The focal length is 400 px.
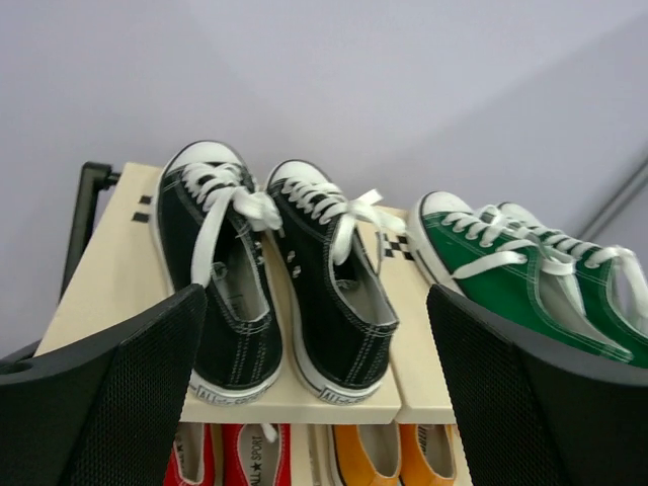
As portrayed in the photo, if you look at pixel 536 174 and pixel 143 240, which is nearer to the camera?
pixel 143 240

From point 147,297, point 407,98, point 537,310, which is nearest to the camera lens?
point 147,297

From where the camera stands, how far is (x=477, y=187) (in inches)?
25.08

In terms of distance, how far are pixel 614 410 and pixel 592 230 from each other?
2.819ft

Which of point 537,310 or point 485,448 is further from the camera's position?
point 537,310

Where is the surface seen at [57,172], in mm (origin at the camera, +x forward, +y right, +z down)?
(446, -304, -82)

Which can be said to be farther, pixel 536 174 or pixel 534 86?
pixel 536 174

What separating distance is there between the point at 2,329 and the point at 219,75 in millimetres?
485

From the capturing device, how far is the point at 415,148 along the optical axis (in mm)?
561

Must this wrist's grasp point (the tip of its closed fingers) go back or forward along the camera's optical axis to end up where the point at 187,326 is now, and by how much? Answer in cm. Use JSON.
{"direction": "back", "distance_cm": 2.1}

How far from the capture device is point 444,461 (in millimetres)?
404

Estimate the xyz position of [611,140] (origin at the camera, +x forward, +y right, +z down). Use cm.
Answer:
(64.4, 46.9, -17.2)

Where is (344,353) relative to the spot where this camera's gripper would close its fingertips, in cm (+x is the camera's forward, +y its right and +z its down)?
(8.2, 1.5, 4.5)

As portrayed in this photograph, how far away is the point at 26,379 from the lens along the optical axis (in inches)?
2.51

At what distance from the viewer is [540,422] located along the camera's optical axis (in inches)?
2.98

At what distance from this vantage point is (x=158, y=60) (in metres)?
0.402

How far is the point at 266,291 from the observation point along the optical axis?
0.732 feet

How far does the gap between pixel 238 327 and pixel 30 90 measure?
1.215 ft

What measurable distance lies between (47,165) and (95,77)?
0.120 m

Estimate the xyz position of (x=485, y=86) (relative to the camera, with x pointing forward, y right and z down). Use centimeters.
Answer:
(52.3, 21.3, -21.0)

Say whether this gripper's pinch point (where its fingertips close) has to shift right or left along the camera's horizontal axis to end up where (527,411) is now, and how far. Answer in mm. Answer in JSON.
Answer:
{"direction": "right", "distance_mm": 45}

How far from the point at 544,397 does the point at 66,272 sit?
38.9 cm

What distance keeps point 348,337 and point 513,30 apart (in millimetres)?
460

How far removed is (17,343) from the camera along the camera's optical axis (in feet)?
1.941

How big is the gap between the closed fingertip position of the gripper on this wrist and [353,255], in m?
0.135

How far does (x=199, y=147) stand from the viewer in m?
0.364

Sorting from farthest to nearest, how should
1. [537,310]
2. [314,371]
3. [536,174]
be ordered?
1. [536,174]
2. [537,310]
3. [314,371]
